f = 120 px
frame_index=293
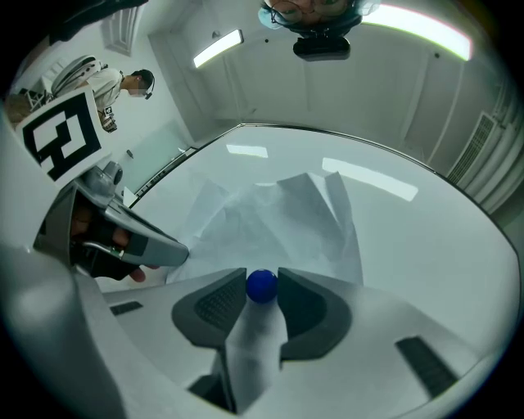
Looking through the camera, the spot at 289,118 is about 192.5 cm away.
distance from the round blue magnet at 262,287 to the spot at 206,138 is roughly 390.3 cm
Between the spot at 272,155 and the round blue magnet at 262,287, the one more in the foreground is the round blue magnet at 262,287.
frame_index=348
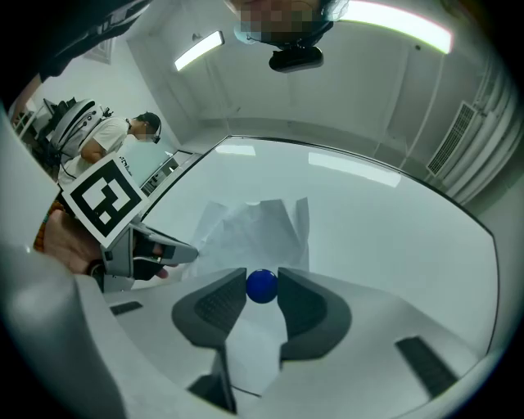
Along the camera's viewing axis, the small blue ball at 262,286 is 10.4 cm out.
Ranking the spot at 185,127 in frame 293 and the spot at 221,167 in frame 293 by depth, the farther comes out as the spot at 185,127 in frame 293.
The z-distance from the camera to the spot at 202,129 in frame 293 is 308.6 cm.
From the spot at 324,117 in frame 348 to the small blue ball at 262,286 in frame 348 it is 221.8 cm.
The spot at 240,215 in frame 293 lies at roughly 14.6 cm from the camera.
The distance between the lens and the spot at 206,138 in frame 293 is 305.0 cm.
